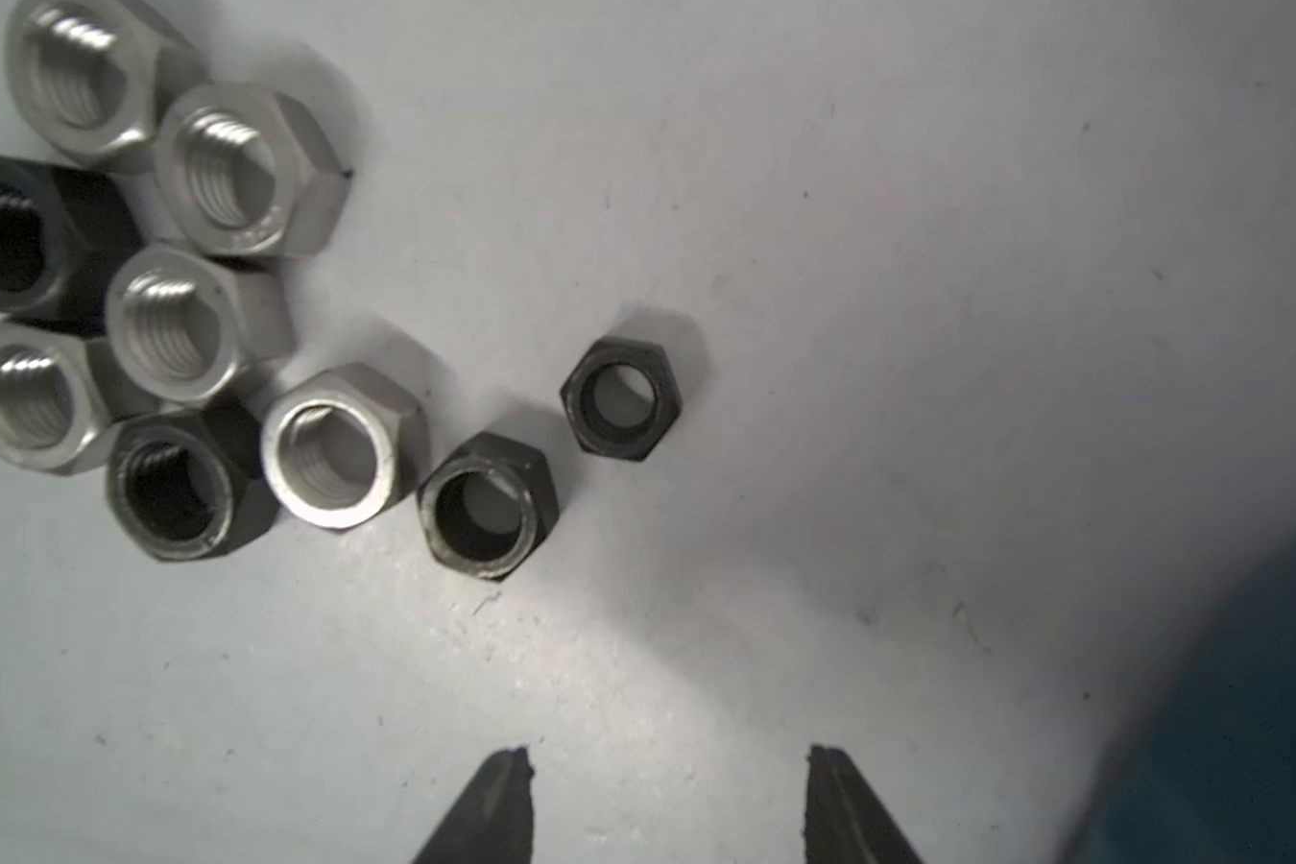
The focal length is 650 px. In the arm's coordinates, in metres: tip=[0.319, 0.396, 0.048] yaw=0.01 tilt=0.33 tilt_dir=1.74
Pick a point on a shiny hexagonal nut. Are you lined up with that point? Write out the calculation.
Shiny hexagonal nut: pixel (252, 180)
Going straight down, the gripper lands at: (687, 688)
Offset right in the picture ≈ -0.074 m
Offset up in the picture ≈ 0.085 m
Picture right, in the arm's axes = (cos(yaw), sin(yaw)) = (cos(0.01), sin(0.01)) = (1.000, 0.010)
Picture up, in the arm's axes = (-sin(yaw), cos(yaw)) = (-0.010, 1.000)
Move = offset right × picture right + offset up × picture up = -0.074 × (1.000, 0.010) + 0.085 × (-0.010, 1.000) = (-0.075, 0.084) m
Target = tip + move = (0.319, 0.396) + (-0.075, 0.084) = (0.244, 0.480) m
Length of the move = √((-0.075)² + 0.084²) = 0.113 m
Lined up (within 0.02 m)? 0.113 ≥ 0.02, so no
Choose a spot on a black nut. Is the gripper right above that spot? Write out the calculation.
Black nut: pixel (35, 224)
Going straight down, the gripper lands at: (687, 688)
Offset right in the picture ≈ -0.113 m
Offset up in the picture ≈ 0.078 m
Picture right, in the arm's axes = (cos(yaw), sin(yaw)) = (cos(0.01), sin(0.01)) = (1.000, 0.010)
Picture up, in the arm's axes = (-sin(yaw), cos(yaw)) = (-0.010, 1.000)
Move = offset right × picture right + offset up × picture up = -0.113 × (1.000, 0.010) + 0.078 × (-0.010, 1.000) = (-0.114, 0.077) m
Target = tip + move = (0.319, 0.396) + (-0.114, 0.077) = (0.205, 0.473) m
Length of the move = √((-0.114)² + 0.077²) = 0.138 m
Lined up (within 0.02 m)? 0.138 ≥ 0.02, so no
